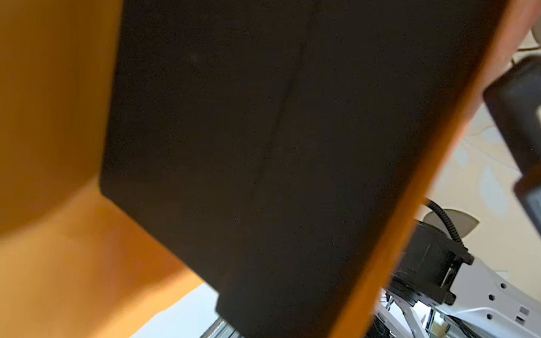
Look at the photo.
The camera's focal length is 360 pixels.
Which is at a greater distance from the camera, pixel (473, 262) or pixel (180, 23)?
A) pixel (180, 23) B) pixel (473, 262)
B) pixel (473, 262)

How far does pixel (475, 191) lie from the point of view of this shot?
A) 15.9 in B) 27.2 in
B) 27.2 in

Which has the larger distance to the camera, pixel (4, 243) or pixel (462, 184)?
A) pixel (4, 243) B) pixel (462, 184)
B) pixel (462, 184)

